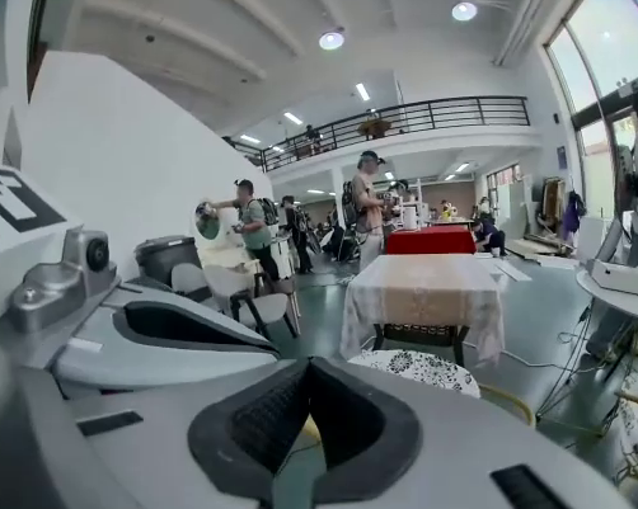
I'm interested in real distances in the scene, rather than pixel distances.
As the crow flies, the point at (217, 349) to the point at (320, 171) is 5.20 metres.
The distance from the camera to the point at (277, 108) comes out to 4.31 metres.
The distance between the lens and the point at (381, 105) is 4.33 metres.
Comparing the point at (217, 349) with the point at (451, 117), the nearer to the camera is the point at (217, 349).
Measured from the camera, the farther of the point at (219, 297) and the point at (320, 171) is the point at (320, 171).
